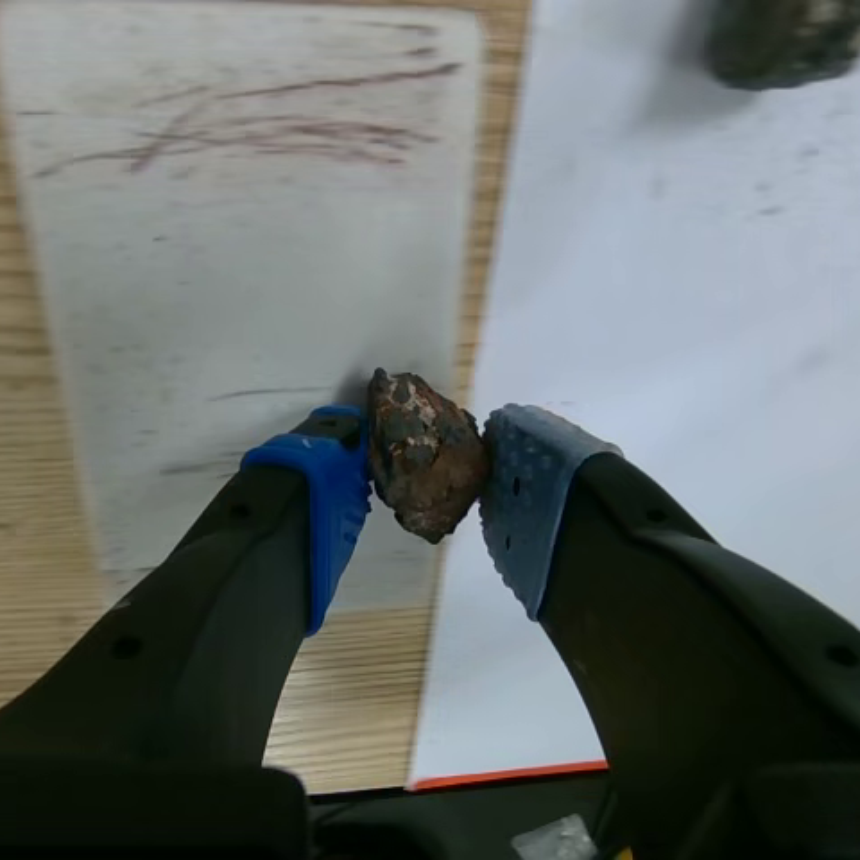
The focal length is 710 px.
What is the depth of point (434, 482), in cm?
12.7
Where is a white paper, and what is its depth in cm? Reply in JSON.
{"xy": [719, 323], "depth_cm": 12.6}
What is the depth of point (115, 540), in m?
0.12
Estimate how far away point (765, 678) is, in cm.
7.3
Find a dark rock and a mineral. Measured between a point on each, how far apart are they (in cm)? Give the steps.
Dark rock: at (791, 33), depth ≈ 8.7 cm
Mineral: at (423, 454), depth ≈ 12.3 cm
Offset across the image ≈ 6.8 cm
Depth offset = 12.3 - 8.7 = 3.6 cm
Distance = √(offset across the image² + depth offset²) = √(6.8² + 3.6²) = 7.7 cm
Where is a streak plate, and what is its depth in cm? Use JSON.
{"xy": [237, 269], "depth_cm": 9.9}
